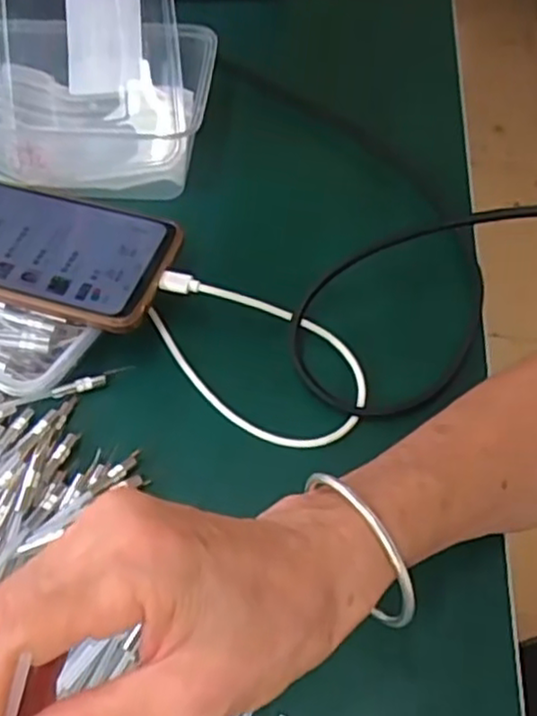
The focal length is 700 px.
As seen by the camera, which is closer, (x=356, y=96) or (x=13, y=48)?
(x=13, y=48)

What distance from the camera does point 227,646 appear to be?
0.635ft

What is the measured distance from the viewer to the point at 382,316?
16.60 inches

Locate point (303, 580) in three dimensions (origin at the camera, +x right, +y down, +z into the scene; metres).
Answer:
(0.011, 0.069, 0.218)

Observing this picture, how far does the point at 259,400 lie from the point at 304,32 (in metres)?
0.49

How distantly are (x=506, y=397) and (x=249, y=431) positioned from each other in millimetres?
125

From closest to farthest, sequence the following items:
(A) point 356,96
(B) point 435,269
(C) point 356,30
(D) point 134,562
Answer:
(D) point 134,562, (B) point 435,269, (C) point 356,30, (A) point 356,96

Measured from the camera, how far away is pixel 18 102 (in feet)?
1.61

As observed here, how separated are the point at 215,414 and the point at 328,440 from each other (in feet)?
0.20

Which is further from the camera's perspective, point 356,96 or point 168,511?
point 356,96

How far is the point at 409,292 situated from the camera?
17.14 inches

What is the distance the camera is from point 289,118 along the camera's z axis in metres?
0.50

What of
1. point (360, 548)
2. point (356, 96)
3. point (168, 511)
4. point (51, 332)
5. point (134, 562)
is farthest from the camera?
point (356, 96)

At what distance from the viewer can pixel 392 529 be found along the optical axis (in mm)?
248

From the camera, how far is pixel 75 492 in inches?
12.86

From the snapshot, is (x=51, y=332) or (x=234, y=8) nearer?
(x=51, y=332)

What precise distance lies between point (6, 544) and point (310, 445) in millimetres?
151

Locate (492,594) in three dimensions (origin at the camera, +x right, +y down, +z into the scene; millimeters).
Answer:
(97, 102, 308)

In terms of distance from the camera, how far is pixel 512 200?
160.2 centimetres

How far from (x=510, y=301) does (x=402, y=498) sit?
1.24 metres

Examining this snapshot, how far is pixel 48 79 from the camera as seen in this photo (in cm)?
48.2

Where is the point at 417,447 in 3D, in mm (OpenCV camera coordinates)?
(61, 37, 290)

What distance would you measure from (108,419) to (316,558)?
171 mm
